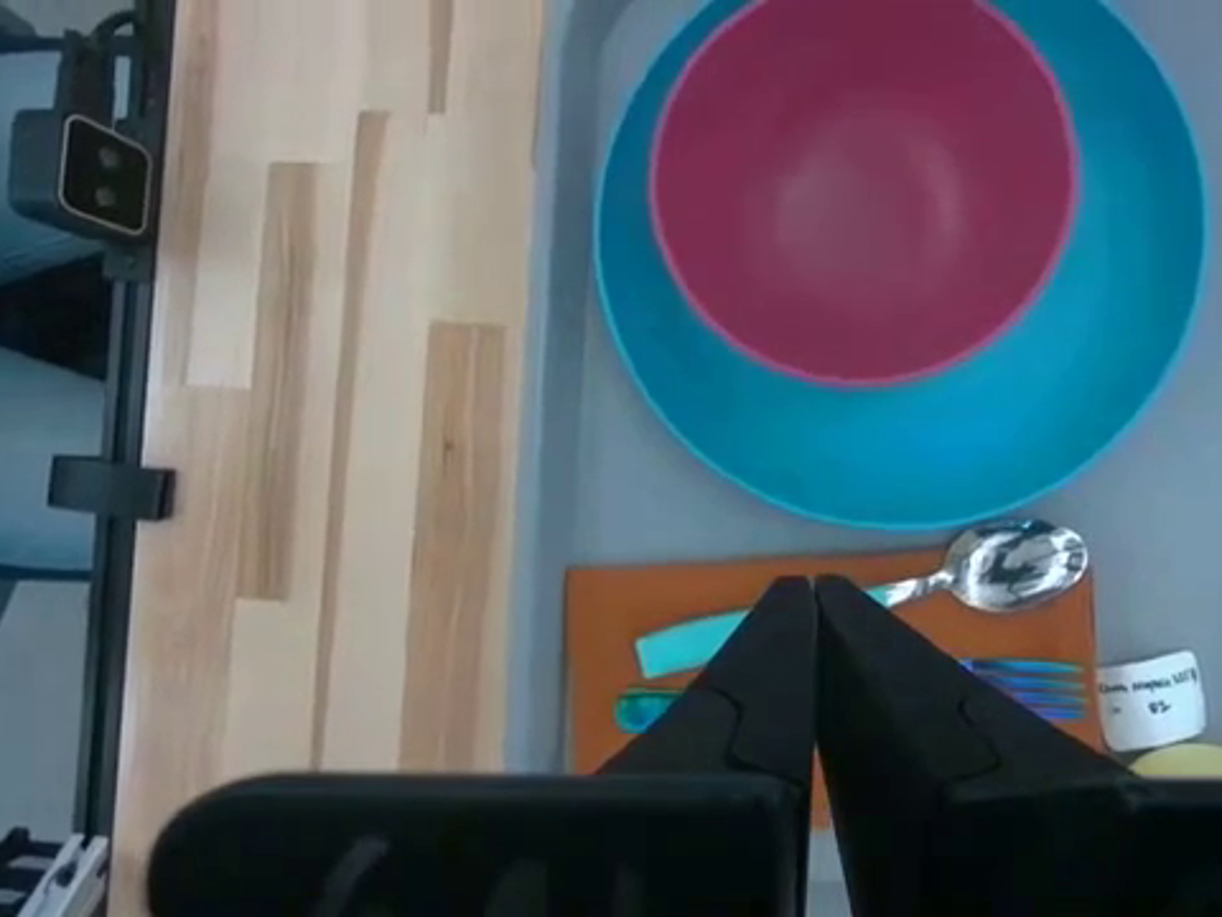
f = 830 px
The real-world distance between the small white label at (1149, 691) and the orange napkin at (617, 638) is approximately 0.23 m.
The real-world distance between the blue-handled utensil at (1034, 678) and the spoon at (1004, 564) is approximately 0.05 m.
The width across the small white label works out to 0.04 m.
